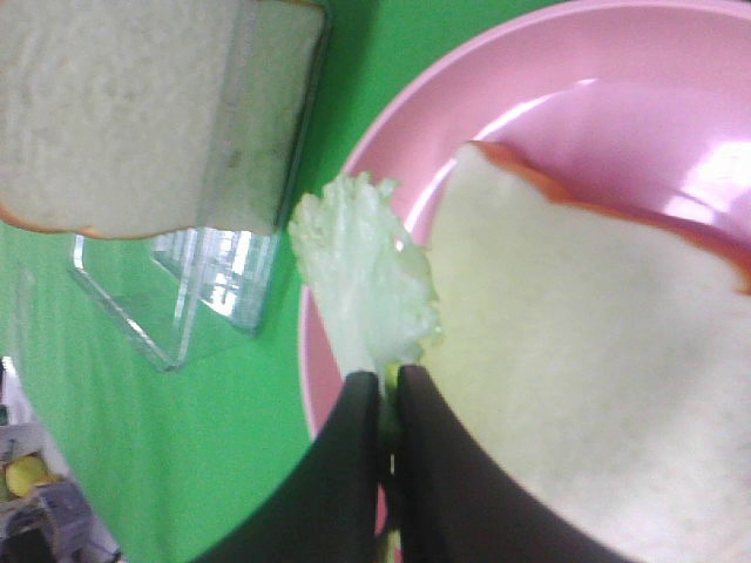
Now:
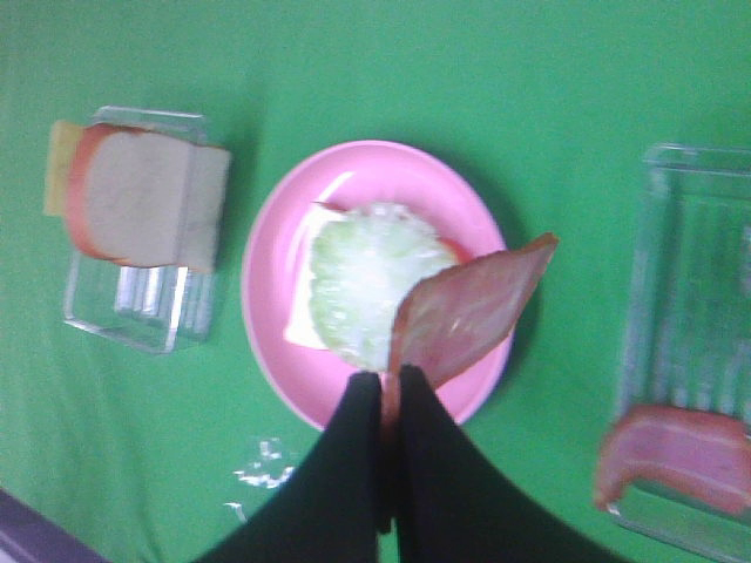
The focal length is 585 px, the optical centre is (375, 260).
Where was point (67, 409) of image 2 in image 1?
[110, 363]
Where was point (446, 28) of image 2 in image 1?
out of view
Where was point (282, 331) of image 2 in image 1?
hidden
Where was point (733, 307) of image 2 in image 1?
out of view
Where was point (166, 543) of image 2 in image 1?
out of view
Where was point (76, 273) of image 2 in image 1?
hidden
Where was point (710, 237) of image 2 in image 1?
out of view
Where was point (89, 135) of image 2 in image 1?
out of view
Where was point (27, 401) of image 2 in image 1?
[74, 335]
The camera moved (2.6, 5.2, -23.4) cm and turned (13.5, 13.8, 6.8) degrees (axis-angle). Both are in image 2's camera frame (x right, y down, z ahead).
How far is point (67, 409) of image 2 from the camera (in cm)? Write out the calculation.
Same point in image 1: (110, 363)
Lens distortion: small
With the camera's turn undone = (110, 363) rotated by (-13.5, -13.8, -6.8) degrees = (-92, 596)
Disparity in y = 596 - 409 = 187 px
Pixels from centre = 596 - 260 = 336 px
Depth = (focal length × move down - pixels from centre × move ahead) / disparity = (585 × 5.2 - 336 × (-23.4)) / 187 = (3042 - (-7862.4)) / 187 = 10904.4 / 187 = 58.3 cm
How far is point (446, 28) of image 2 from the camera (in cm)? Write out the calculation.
Same point in image 1: out of view, so can't triangulate
Depth ≈ 41.7 cm
